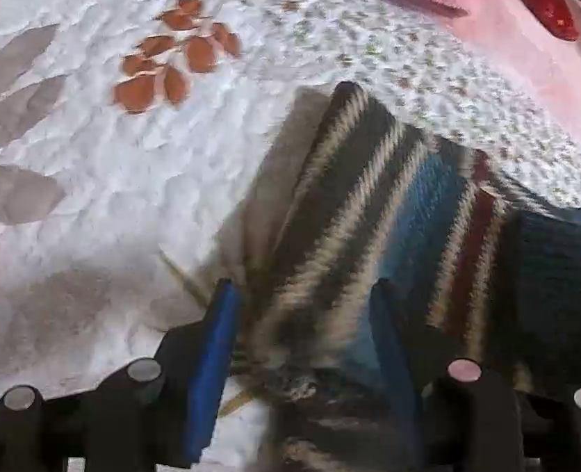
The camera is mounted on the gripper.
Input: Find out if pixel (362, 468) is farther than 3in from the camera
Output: yes
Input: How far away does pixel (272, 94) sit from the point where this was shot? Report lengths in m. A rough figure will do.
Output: 0.23m
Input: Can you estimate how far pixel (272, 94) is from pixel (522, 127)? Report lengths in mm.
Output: 242mm
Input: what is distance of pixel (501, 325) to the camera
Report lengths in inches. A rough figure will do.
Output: 7in
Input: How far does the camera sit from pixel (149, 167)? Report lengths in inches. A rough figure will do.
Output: 7in
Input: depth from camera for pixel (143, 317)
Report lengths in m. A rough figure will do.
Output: 0.15m
